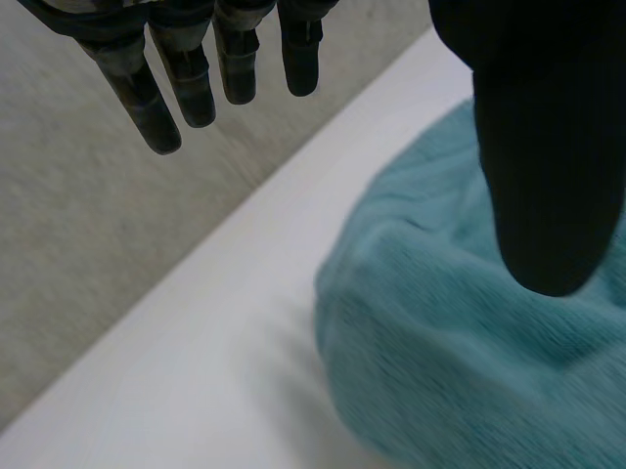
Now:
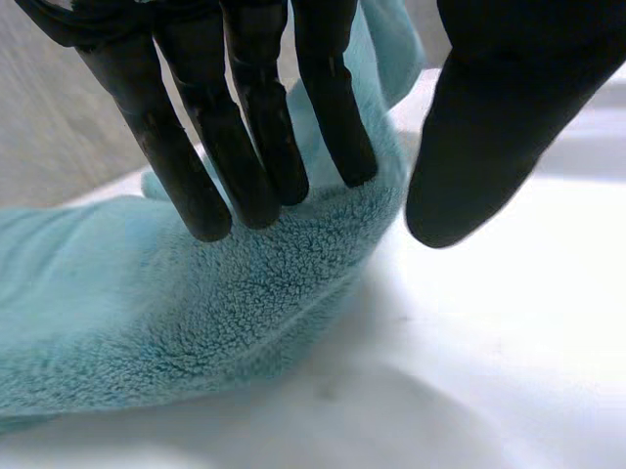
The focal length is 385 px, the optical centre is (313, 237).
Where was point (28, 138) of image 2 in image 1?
[192, 154]
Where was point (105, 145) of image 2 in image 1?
[254, 143]
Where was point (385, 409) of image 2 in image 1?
out of view
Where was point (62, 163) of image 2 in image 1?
[223, 172]
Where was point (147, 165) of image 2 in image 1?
[293, 154]
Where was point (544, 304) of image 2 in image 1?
out of view
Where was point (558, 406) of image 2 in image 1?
out of view
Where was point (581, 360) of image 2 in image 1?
out of view
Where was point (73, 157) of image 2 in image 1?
[231, 163]
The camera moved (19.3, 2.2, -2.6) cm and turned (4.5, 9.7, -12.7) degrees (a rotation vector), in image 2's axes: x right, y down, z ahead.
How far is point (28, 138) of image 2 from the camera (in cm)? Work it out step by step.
Same point in image 1: (192, 154)
Lens distortion: small
Without the rotation = (192, 154) rotated by (-4.5, -9.7, 12.7) degrees = (139, 148)
Disparity in x = 139 - 28 = 111 px
Pixels from centre = 139 - 313 = -174 px
Depth = (focal length × move right - pixels from centre × move ahead) / disparity = (385 × 19.3 - (-174) × (-2.6)) / 111 = (7430.5 - 452.4) / 111 = 6978.1 / 111 = 62.9 cm
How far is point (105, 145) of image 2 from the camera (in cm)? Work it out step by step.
Same point in image 1: (254, 143)
Lens distortion: small
Without the rotation = (254, 143) rotated by (-4.5, -9.7, 12.7) degrees = (207, 153)
Disparity in x = 207 - 105 = 102 px
Pixels from centre = 207 - 313 = -106 px
Depth = (focal length × move right - pixels from centre × move ahead) / disparity = (385 × 19.3 - (-106) × (-2.6)) / 102 = (7430.5 - 275.6) / 102 = 7154.9 / 102 = 70.1 cm
